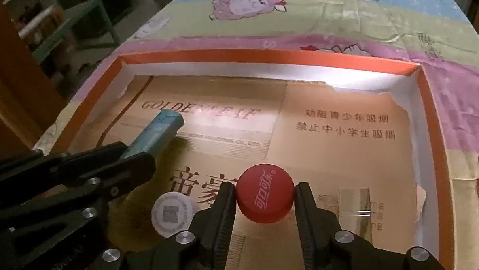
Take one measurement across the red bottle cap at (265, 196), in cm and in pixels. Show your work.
Actual size ≈ 3.0 cm
Edges: (265, 163), (265, 223)
Apparent size = 223 - 163 = 60 px
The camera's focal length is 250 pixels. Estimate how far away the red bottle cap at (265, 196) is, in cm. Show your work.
Depth = focal length * actual size / apparent size = 250 * 3.0 / 60 = 12.5 cm
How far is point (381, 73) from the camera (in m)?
0.182
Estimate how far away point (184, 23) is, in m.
0.332
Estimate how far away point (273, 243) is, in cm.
13.1
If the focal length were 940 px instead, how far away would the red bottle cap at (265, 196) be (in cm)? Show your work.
Depth = focal length * actual size / apparent size = 940 * 3.0 / 60 = 47.0 cm
